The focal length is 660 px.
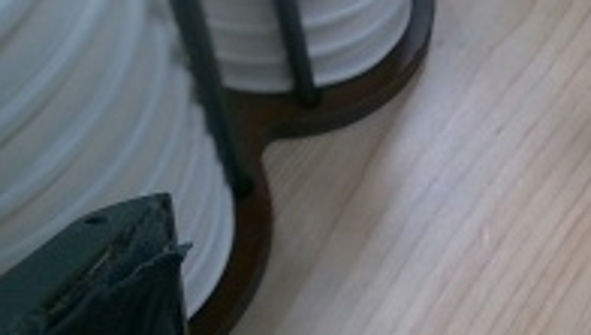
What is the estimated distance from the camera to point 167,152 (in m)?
0.142

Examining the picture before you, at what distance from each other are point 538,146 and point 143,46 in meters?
0.140

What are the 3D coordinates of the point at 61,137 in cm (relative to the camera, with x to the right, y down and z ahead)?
(-3.5, -0.4, 10.9)

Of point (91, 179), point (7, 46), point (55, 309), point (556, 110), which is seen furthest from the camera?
point (556, 110)

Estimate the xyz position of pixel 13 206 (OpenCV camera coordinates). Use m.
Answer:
(-0.042, 0.006, 0.110)

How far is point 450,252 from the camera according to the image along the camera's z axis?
0.199 meters

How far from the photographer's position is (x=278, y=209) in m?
0.212

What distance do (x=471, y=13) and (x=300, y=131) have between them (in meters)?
0.084

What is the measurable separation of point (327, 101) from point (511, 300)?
0.086m

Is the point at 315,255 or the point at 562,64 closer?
the point at 315,255

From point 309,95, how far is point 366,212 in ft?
0.134

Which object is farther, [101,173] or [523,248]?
[523,248]

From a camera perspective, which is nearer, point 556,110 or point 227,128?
point 227,128

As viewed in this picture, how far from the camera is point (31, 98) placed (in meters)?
0.100

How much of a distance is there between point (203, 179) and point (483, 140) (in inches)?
3.97

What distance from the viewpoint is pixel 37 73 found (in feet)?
0.325

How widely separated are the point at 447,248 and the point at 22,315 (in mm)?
151

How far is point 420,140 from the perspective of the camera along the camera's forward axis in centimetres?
22.0

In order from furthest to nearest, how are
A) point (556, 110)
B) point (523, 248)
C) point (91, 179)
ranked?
point (556, 110)
point (523, 248)
point (91, 179)

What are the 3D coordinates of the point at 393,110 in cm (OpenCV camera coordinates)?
(3.4, -2.0, 22.6)

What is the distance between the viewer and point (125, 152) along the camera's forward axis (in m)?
0.127

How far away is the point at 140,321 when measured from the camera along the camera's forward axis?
82 millimetres

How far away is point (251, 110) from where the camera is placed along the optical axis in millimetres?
217
